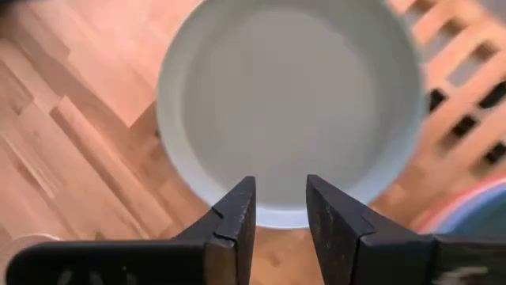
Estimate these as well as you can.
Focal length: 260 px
(1) Relative to the gripper, where exactly is the pale plate at pixel (290,98): left/right, above/below, ahead/behind? I need it in cm.
Solution: Approximately 1.4 centimeters to the right, 1.9 centimeters up and 10.1 centimeters forward.
